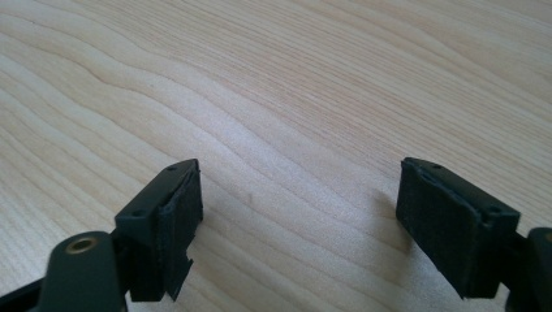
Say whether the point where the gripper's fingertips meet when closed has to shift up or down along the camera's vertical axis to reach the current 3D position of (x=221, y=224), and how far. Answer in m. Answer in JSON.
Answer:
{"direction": "down", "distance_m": 0.018}

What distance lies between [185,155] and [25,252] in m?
0.06

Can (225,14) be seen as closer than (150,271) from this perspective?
No

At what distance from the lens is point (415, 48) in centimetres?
15.0

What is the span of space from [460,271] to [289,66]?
0.365 ft

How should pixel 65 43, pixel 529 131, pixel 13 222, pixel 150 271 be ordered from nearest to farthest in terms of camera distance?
pixel 150 271 → pixel 13 222 → pixel 529 131 → pixel 65 43

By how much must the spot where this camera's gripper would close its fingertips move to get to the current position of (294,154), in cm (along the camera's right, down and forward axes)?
(-0.1, -0.7, 0.5)

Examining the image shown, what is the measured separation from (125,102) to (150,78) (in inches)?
0.67

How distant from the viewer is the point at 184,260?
0.07 metres

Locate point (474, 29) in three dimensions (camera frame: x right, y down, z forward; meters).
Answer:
(0.112, -0.072, 0.159)

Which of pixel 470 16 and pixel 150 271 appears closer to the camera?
pixel 150 271

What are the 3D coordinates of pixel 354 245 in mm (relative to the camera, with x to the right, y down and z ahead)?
(28, 31, 99)

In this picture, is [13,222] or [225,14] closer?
[13,222]

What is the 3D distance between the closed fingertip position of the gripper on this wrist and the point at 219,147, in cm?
3.4

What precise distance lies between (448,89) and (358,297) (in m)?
0.11

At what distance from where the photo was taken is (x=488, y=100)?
13.2 centimetres

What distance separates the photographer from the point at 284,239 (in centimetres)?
10.0

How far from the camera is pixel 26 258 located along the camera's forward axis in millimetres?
96

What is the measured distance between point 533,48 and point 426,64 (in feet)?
0.20

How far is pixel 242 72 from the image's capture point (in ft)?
0.46

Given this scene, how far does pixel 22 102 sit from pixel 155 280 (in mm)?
125

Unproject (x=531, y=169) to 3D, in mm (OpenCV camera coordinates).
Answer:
(104, 6, 114)

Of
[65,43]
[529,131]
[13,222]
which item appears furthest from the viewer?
[65,43]

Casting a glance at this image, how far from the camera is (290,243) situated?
9.9 centimetres

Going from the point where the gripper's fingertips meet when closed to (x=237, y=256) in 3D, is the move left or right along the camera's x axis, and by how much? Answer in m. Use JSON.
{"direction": "left", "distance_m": 0.022}

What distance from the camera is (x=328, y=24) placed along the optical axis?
0.16 meters

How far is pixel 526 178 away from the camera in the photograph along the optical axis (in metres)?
0.11
